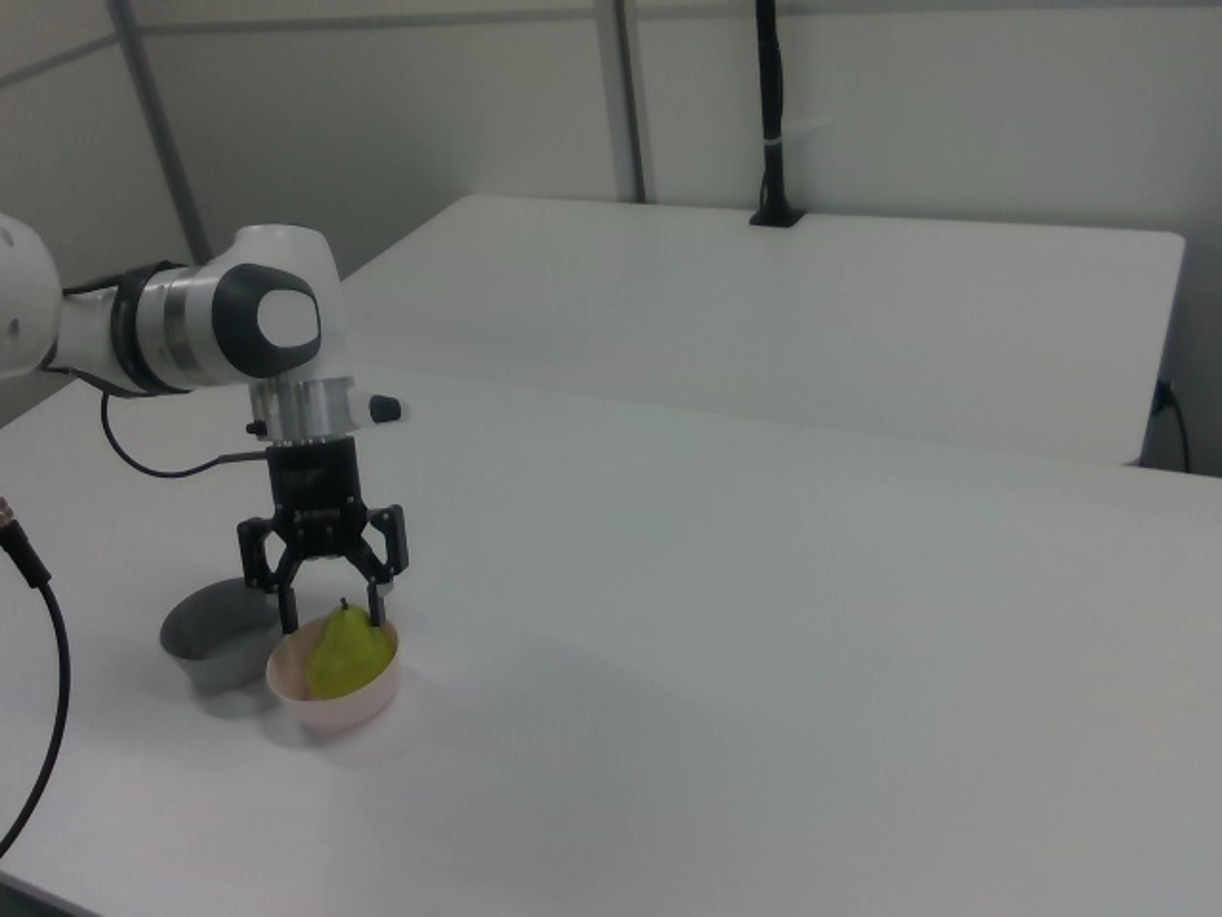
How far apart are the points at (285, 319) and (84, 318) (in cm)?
14.9
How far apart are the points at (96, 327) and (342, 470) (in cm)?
22.5
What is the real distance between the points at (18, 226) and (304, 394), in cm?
29.9
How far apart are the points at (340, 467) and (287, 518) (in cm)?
7.1
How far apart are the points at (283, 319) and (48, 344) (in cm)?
21.6
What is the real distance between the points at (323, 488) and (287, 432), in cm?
5.6
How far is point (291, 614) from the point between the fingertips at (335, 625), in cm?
4.1
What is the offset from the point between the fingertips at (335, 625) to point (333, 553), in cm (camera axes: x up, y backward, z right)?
6.7, 2.1, 0.3
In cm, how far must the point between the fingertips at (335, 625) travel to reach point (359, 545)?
7.5
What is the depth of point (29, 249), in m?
0.693
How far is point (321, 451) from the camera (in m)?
0.984
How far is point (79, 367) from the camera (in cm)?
89.0
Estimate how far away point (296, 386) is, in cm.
96.6
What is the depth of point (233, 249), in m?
0.933
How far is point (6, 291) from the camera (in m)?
0.669
